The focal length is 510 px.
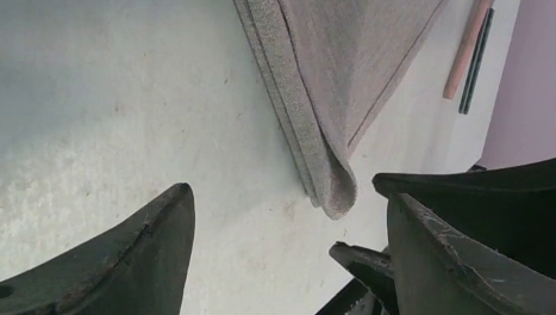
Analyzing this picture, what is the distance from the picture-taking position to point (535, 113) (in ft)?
2.433

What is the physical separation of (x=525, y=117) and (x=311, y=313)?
545 millimetres

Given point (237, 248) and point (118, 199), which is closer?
point (118, 199)

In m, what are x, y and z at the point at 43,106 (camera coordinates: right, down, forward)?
(-0.066, -0.014, 0.146)

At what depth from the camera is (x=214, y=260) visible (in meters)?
0.243

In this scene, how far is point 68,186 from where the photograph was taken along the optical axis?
0.161 m

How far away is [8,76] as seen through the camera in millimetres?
135

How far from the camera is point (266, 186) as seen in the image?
26.2 cm

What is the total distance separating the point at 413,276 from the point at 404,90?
29.5cm

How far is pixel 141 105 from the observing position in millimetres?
176

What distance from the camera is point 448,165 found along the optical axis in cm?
58.9

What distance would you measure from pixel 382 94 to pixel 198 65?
0.184 meters

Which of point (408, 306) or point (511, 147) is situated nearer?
point (408, 306)

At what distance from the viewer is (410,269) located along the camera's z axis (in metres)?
0.119

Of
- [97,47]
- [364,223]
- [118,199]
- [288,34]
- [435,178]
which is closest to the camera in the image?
[97,47]

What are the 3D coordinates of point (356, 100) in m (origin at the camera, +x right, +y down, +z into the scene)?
(0.050, -0.036, 0.322)

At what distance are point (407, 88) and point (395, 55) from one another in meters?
0.050
